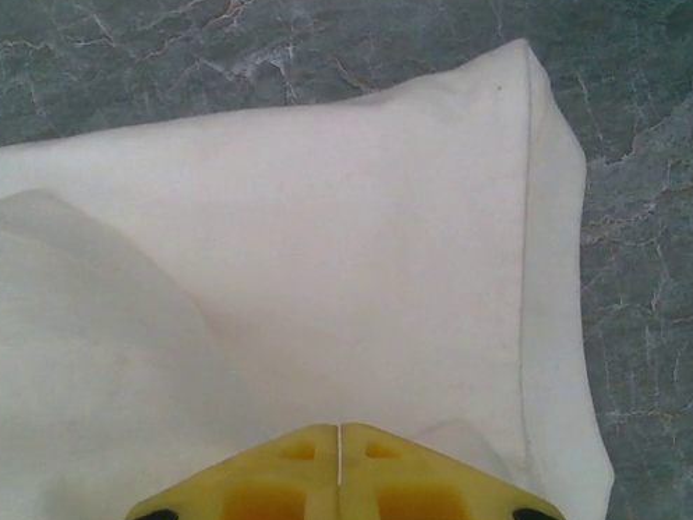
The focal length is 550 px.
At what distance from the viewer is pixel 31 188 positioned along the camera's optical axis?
177 millimetres

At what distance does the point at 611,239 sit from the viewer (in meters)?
0.200

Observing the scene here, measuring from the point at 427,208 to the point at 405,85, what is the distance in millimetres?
44

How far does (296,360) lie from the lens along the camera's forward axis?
0.187m

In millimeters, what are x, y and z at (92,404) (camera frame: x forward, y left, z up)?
(155, 72, -41)

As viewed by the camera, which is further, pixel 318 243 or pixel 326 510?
pixel 318 243

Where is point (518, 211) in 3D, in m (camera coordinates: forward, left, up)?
(0.183, -0.057, 0.016)

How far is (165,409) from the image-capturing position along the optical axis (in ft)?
0.520

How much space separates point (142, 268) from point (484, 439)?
127 mm

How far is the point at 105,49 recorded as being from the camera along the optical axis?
20.3 cm

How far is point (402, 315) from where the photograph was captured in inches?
7.32

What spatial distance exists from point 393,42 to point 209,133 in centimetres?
7.6

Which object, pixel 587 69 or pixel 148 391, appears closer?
pixel 148 391

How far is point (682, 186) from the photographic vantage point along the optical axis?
0.198 m

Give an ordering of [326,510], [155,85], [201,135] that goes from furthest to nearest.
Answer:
1. [155,85]
2. [201,135]
3. [326,510]

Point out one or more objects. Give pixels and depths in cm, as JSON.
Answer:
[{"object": "shirt", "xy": [308, 262], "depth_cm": 18.5}]

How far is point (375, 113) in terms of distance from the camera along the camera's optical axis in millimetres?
183

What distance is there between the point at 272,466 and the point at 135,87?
173 mm
